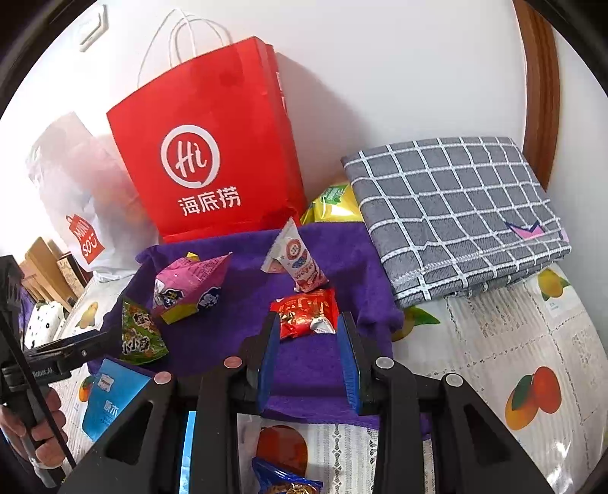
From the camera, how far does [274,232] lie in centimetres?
29.2

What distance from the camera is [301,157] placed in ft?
1.115

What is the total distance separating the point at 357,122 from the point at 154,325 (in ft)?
1.255

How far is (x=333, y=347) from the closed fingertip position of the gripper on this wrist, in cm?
7.6

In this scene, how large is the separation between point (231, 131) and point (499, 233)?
13.26 inches

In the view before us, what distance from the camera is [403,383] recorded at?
0.062 m

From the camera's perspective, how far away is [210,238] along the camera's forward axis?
1.011 feet

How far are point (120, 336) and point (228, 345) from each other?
6.54 inches

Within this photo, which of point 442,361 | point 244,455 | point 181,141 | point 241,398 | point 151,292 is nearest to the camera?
point 241,398

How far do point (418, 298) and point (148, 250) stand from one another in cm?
37.9

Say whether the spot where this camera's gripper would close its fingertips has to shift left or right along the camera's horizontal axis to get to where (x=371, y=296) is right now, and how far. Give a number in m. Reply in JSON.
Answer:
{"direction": "right", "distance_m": 0.053}

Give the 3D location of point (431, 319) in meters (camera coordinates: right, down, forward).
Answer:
(0.117, 0.058, 0.195)

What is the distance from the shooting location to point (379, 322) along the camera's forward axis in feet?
0.564

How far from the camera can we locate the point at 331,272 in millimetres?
259

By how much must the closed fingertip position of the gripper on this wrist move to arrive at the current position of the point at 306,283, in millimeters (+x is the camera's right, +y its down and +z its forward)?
(-3, -15, 72)

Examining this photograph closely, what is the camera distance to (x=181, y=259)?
24.9cm

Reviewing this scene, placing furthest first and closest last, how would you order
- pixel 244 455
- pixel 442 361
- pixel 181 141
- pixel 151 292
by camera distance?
pixel 151 292 → pixel 181 141 → pixel 442 361 → pixel 244 455

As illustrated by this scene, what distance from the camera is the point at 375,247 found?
9.37 inches

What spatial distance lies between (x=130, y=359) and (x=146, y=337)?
0.115ft

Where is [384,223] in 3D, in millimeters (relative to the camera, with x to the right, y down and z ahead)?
(81, -37, 240)

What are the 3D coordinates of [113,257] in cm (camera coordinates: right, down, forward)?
(-33.5, -0.2, 29.9)

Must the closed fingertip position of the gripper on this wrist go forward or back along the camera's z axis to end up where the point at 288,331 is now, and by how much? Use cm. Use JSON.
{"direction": "forward", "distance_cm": 6.9}

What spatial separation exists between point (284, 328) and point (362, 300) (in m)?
0.075

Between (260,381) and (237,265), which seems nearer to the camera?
(260,381)

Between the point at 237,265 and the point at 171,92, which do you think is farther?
the point at 237,265

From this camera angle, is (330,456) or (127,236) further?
(127,236)

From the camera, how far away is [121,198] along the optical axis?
280 mm
